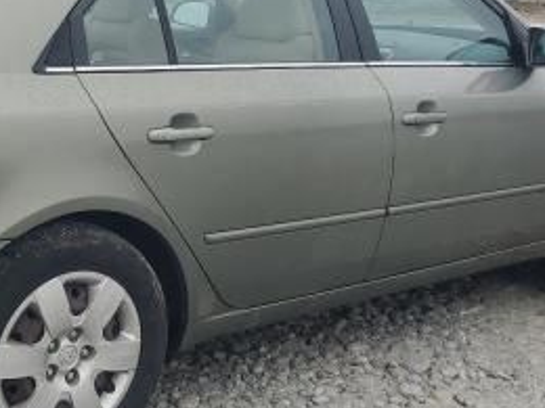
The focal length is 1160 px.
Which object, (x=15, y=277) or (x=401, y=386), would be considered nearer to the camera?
(x=15, y=277)

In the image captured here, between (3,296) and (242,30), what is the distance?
1.17 m

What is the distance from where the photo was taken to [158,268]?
10.6 ft

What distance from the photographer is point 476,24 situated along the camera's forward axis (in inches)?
169

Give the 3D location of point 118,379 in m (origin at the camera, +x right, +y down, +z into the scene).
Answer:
(-0.41, 0.47, 3.11)

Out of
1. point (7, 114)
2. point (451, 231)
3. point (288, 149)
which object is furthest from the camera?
point (451, 231)

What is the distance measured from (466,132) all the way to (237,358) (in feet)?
3.57

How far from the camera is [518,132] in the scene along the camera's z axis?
425 cm

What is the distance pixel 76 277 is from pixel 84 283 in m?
0.05

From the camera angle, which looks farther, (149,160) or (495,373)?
(495,373)

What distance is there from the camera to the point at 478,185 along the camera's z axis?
4123mm

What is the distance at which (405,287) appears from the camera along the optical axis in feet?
13.4

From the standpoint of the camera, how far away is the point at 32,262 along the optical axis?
2.79 metres

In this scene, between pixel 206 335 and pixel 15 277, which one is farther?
pixel 206 335

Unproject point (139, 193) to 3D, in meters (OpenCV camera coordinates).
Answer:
(-0.35, -0.03, 3.03)

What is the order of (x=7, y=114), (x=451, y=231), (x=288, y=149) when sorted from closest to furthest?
(x=7, y=114), (x=288, y=149), (x=451, y=231)

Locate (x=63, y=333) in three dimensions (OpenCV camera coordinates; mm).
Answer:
(-531, 333, 2932)

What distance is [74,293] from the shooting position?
9.69ft

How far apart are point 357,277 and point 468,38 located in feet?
3.34

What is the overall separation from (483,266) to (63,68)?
203cm

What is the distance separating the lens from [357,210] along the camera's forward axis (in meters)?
3.67

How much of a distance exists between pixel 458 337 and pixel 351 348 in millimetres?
452

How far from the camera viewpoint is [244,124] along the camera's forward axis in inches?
129
